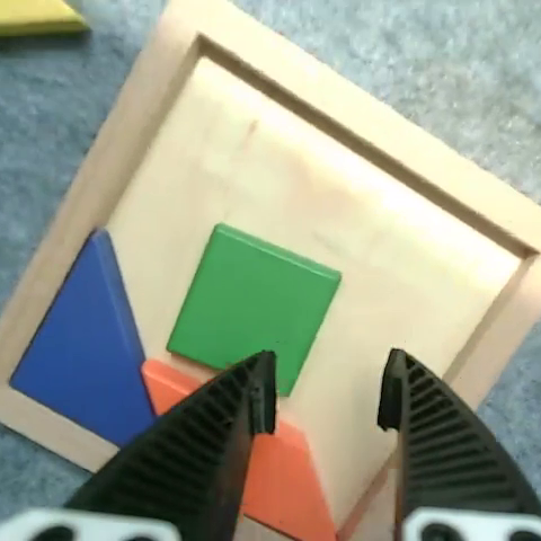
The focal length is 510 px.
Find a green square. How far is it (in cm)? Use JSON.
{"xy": [255, 306], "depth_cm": 13.1}
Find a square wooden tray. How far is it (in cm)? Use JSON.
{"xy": [388, 144], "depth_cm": 12.6}
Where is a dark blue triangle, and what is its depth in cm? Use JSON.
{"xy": [77, 361], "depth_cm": 13.3}
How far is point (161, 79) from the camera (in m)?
0.125
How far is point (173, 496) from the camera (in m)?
0.080
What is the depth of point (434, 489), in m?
0.083
